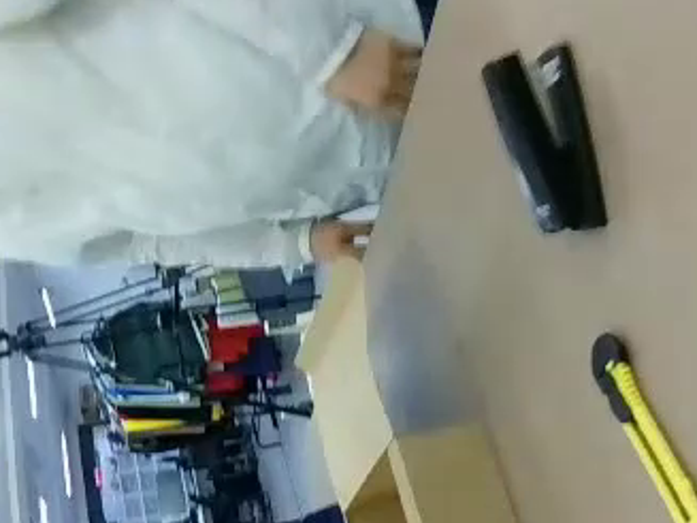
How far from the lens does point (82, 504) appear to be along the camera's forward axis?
21.657ft

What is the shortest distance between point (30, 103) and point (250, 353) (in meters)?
4.174

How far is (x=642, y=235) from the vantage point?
1.426 feet

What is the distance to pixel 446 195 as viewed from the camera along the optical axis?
0.688m

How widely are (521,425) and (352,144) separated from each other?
1.471ft

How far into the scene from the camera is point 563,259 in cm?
51.9

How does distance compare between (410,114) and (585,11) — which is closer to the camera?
(585,11)

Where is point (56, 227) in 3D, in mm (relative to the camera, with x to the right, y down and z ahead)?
(-355, -48, 904)

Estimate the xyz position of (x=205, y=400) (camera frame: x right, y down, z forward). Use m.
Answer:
(-0.919, 0.891, 4.886)

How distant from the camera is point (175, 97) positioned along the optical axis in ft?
2.758

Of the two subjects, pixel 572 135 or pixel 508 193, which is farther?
pixel 508 193

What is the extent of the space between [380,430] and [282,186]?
37.5 centimetres

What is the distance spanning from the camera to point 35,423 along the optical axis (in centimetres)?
676.8

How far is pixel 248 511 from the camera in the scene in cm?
686.2

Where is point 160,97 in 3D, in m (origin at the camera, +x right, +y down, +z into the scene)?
(-0.205, -0.187, 0.838)

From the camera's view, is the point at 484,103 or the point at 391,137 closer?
the point at 484,103

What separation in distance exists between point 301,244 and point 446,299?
1.223 ft

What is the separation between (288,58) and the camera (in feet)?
2.593

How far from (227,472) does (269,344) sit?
2.622 meters

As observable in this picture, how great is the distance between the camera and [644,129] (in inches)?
16.46

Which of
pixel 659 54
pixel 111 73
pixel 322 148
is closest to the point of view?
pixel 659 54

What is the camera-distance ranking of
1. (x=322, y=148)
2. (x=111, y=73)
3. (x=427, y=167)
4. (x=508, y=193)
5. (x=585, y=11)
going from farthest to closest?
(x=322, y=148)
(x=111, y=73)
(x=427, y=167)
(x=508, y=193)
(x=585, y=11)

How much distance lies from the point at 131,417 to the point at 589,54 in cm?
492.1
